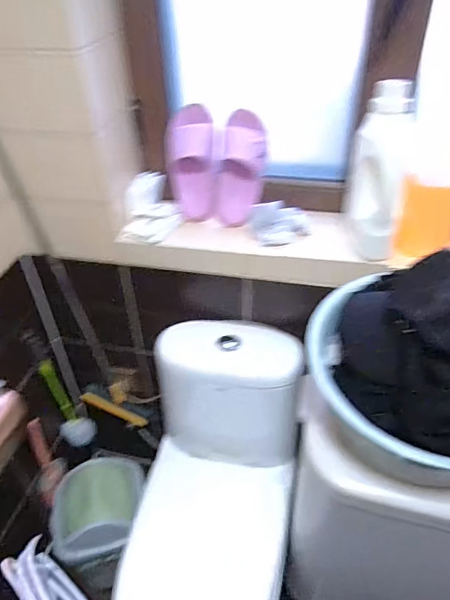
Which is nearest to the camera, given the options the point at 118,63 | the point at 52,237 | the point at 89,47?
the point at 89,47

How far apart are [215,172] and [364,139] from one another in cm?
32.0

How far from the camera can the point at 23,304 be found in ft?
3.92

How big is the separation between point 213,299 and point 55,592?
0.72m

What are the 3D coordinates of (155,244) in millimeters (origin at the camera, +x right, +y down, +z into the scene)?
(-156, -126, 1042)

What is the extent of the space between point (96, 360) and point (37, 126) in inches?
25.94

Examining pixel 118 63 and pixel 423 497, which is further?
pixel 118 63

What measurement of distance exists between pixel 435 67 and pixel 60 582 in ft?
4.84

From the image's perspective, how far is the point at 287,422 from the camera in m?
1.11

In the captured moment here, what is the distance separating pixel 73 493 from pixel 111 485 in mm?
103

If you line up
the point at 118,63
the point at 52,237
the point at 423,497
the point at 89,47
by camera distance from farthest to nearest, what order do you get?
the point at 52,237, the point at 118,63, the point at 89,47, the point at 423,497

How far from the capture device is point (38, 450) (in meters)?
1.24

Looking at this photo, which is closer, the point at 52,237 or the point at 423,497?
the point at 423,497

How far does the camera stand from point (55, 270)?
112.3 cm

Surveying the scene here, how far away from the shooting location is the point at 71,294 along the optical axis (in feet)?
3.86

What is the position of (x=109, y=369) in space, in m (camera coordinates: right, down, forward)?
(-0.339, 0.205, 1.353)

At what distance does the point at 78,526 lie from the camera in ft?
3.85

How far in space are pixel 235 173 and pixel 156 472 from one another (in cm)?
75.9

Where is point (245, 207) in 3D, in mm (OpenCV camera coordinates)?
(46, -212, 1057)

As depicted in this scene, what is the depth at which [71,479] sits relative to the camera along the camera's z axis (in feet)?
4.00

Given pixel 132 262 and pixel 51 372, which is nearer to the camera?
pixel 132 262

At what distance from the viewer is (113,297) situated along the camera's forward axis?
3.862 feet

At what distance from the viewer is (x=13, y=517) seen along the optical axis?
4.106 ft
